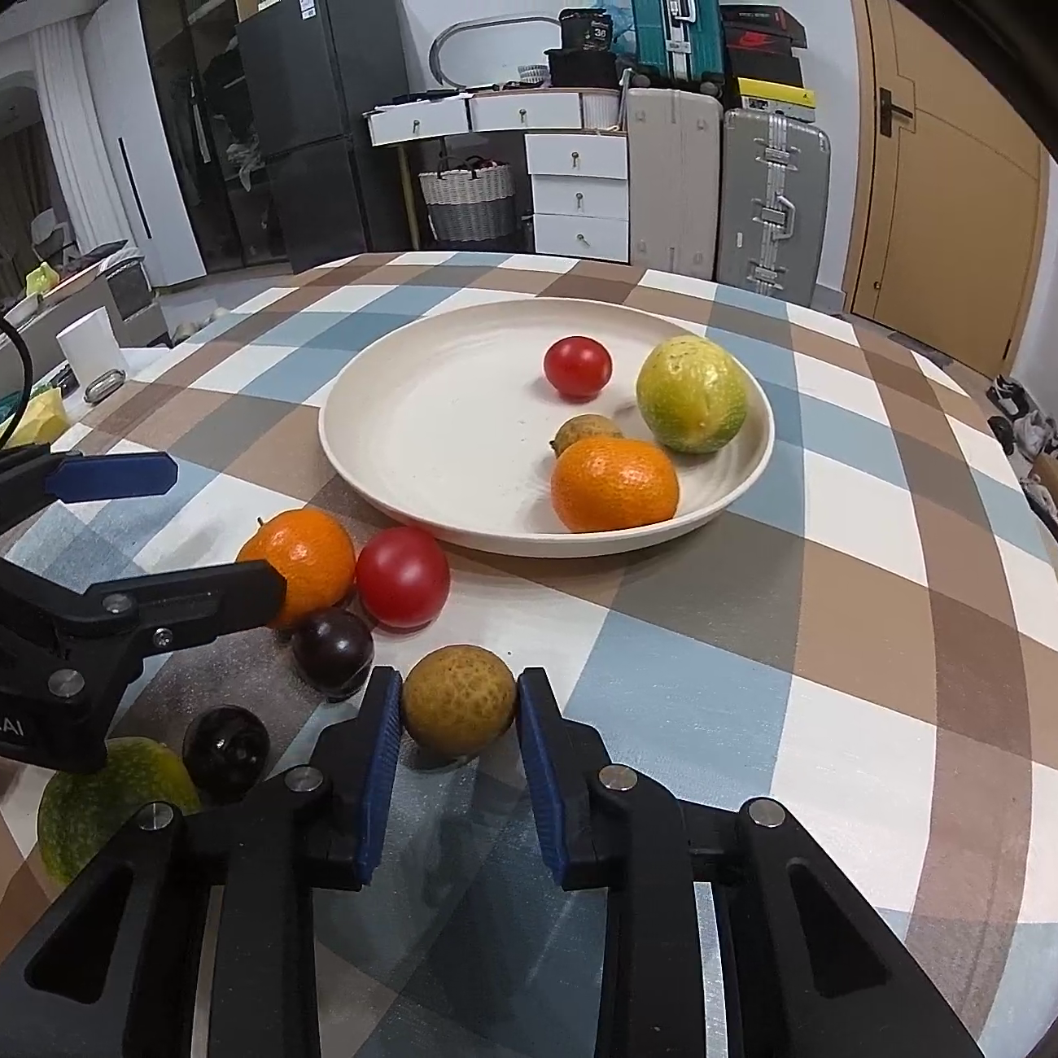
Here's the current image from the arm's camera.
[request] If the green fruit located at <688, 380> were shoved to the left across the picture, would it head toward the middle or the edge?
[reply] the middle
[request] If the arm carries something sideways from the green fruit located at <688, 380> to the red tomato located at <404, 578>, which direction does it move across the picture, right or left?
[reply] left
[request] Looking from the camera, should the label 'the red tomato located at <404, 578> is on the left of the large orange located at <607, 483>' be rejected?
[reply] no
